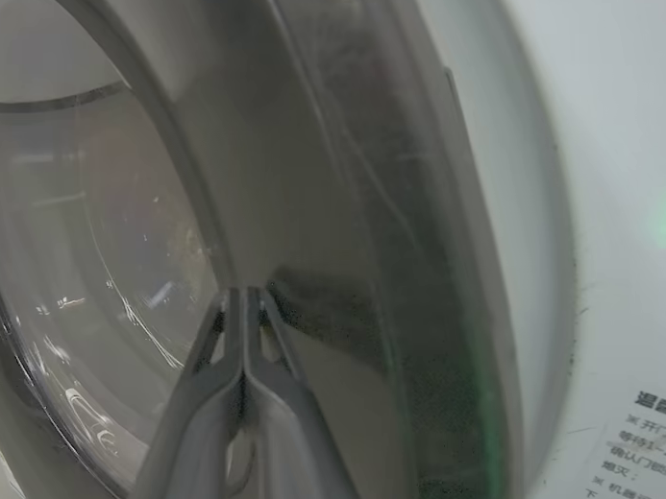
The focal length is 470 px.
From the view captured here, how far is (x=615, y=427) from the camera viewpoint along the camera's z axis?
16.8 cm

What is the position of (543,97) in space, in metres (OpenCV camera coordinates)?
(0.057, -0.042, 0.143)

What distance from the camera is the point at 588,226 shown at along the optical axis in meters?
0.153

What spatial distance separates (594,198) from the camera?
0.148 metres

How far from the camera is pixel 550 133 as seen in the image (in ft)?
0.481

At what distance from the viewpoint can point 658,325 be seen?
5.98 inches

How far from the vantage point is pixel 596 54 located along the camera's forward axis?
0.134 m

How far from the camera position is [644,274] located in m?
0.149

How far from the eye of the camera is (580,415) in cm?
17.3

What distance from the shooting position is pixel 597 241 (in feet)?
0.501
